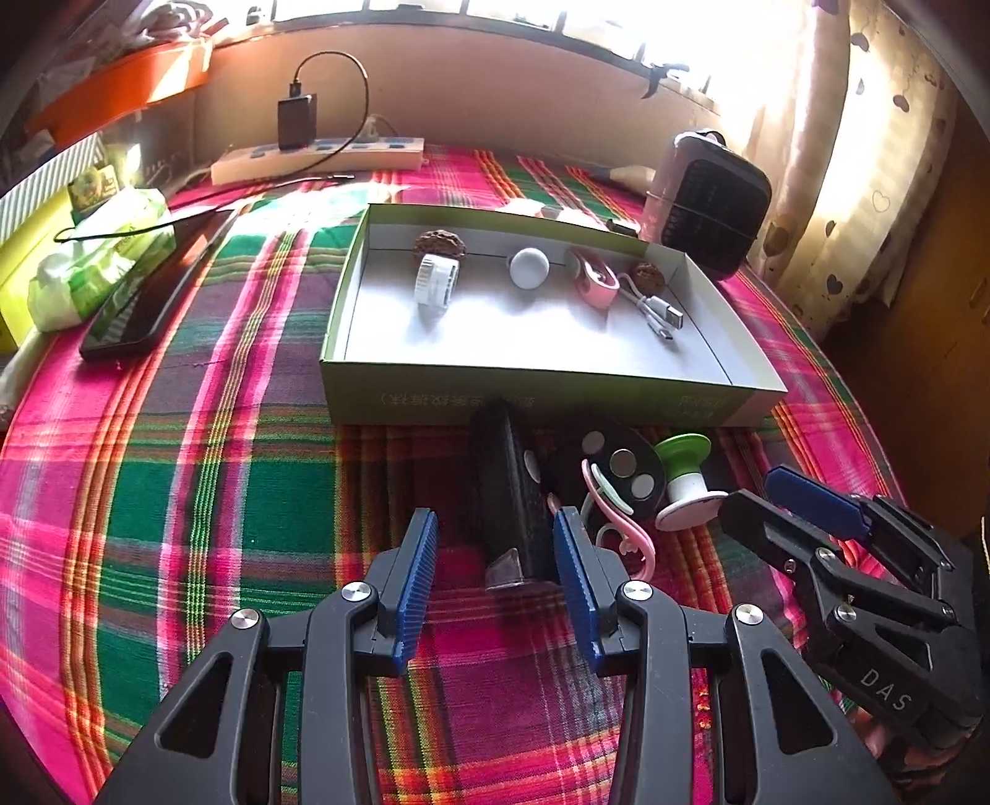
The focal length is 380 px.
The breadth of the black remote is about 2.4 centimetres.
Of the green-and-white spool and the pink clip, the one sitting further away is the green-and-white spool.
The black disc is at a depth of 13.8 centimetres.
From the camera's viewpoint, the farther of the black remote and the shallow green box is the shallow green box.
